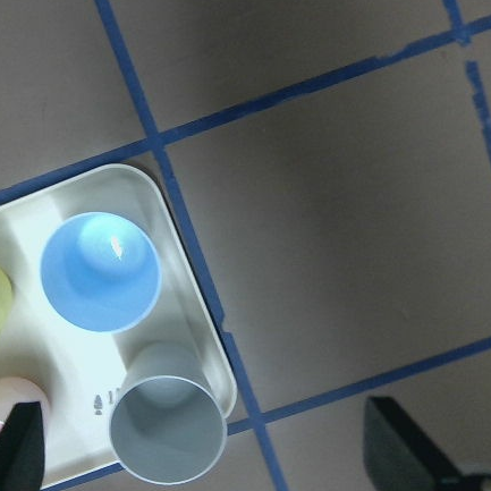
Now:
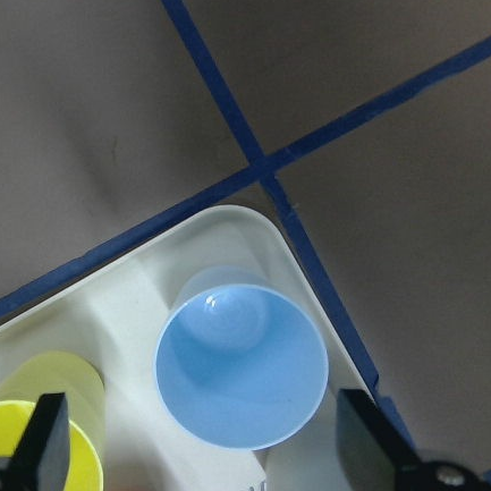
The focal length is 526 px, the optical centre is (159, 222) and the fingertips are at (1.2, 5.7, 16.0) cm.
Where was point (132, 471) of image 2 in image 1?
[27, 362]
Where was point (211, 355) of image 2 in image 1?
[94, 272]
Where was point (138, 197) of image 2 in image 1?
[58, 149]
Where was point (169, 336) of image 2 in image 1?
[62, 253]
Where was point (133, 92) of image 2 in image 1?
[63, 67]
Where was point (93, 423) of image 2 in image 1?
out of view
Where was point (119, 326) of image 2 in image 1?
[30, 245]
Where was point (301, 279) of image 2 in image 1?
[171, 231]
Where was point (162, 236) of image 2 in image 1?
[69, 180]
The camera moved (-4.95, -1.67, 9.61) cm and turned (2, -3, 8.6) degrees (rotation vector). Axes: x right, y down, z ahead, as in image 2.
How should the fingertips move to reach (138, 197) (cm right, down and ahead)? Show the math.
Same point in image 1: (58, 149)
Lens distortion: small
Corrected for the turn = (58, 149) rotated by (-2, 3, -8.6) degrees = (78, 182)
Shift in x = 78 - 138 = -60 px
Pixels from centre = 78 - 159 = -81 px
Depth = (focal length × move right - pixels from centre × move ahead) / shift = (526 × (-4.95) - (-81) × 9.61) / (-60) = (-2603.7 - (-778.41)) / (-60) = -1825.29 / (-60) = 30.4 cm
Right of the camera = (x - centre x) × depth / focal length = (138 - 159) × 30.4 / 526 = -1.2 cm
Down from the camera = (y - centre y) × depth / focal length = (197 - 222) × 30.4 / 526 = -1.4 cm
From the fingertips = (right, down, depth) - fingertips = (-1.2, -1.4, 30.4) - (1.2, 5.7, 16.0) = (-2.4, -7.1, 14.4) cm
Between the fingers? no
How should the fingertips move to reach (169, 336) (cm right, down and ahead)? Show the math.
Same point in image 1: (62, 253)
Lens distortion: small
Corrected for the turn = (62, 253) rotated by (-2, 3, -8.6) degrees = (97, 283)
Shift in x = 97 - 169 = -72 px
Pixels from centre = 97 - 159 = -62 px
Depth = (focal length × move right - pixels from centre × move ahead) / shift = (526 × (-4.95) - (-62) × 9.61) / (-72) = (-2603.7 - (-595.82)) / (-72) = -2007.88 / (-72) = 27.9 cm
Right of the camera = (x - centre x) × depth / focal length = (169 - 159) × 27.9 / 526 = 0.5 cm
Down from the camera = (y - centre y) × depth / focal length = (336 - 222) × 27.9 / 526 = 6.0 cm
From the fingertips = (right, down, depth) - fingertips = (0.5, 6.0, 27.9) - (1.2, 5.7, 16.0) = (-0.7, 0.3, 11.9) cm
Between the fingers? no
